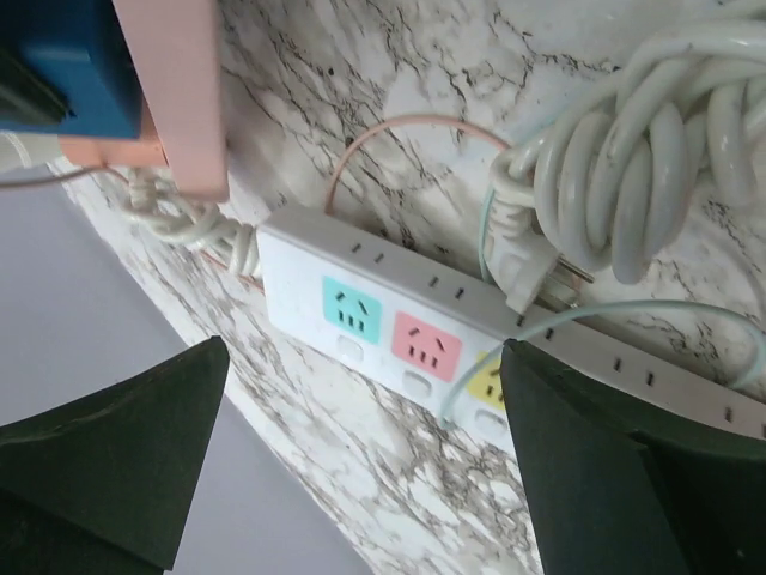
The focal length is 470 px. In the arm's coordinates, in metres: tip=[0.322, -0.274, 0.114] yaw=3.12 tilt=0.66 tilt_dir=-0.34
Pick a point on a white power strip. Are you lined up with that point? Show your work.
White power strip: at (395, 314)
Where the gripper would land if it went straight down: (484, 238)
Gap right in the image: about -0.024 m
Gap up in the image: about -0.034 m
Image right, in the arm's axes = (cos(yaw), sin(yaw)) = (cos(3.12), sin(3.12)) = (-1.000, 0.022)
Image up, in the arm's axes = (-sin(yaw), cos(yaw)) = (-0.022, -1.000)
Move = gap right * image right + gap up * image up = -0.024 * (-1.000, 0.022) + (-0.034) * (-0.022, -1.000) = (0.025, 0.033) m
Target = tip + move = (0.322, -0.274) + (0.025, 0.033) = (0.347, -0.241) m
Length of the move = sqrt(0.025^2 + 0.033^2) = 0.041 m
Lined up (within 0.02 m)? 0.041 >= 0.02, so no
